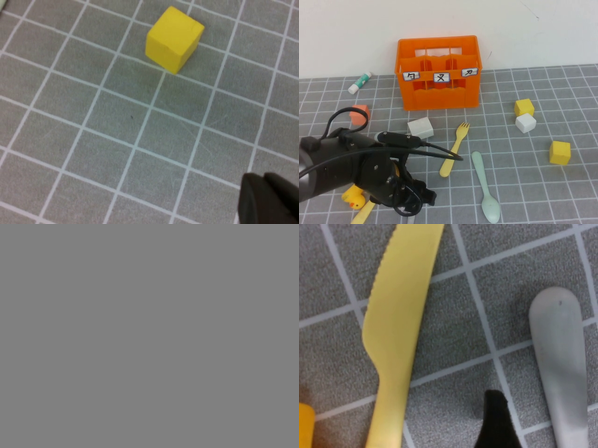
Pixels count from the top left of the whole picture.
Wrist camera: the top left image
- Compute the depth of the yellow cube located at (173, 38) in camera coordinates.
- Around 236 millimeters.
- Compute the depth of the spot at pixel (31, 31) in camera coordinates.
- Around 269 millimeters.
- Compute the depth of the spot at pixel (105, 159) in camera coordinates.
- Around 238 millimeters.
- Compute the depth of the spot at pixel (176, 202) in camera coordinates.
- Around 231 millimeters.
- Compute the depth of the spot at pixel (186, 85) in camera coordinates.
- Around 262 millimeters.
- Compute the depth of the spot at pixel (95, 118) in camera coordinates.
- Around 248 millimeters.
